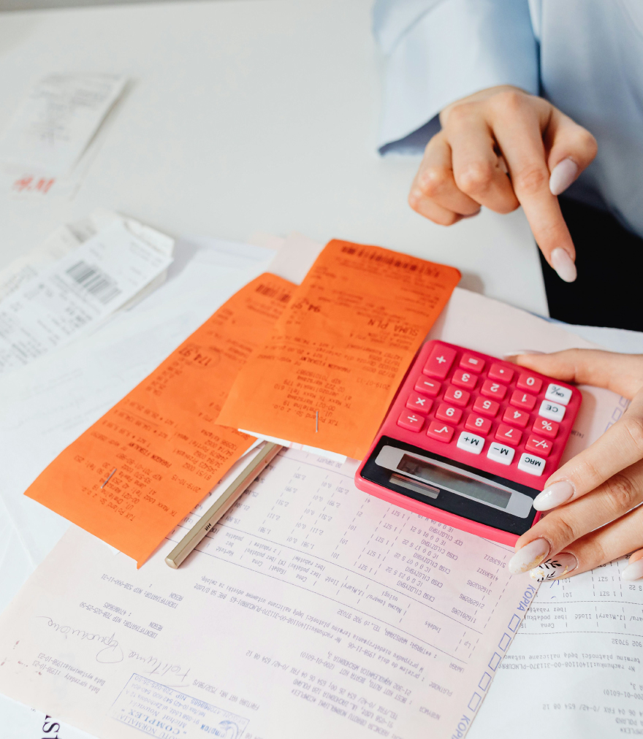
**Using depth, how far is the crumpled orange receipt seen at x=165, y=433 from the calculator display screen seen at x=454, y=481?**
Estimated: 139 mm.

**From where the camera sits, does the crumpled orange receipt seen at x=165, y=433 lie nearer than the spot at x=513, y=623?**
no

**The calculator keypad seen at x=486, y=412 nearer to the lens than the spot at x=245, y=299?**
yes

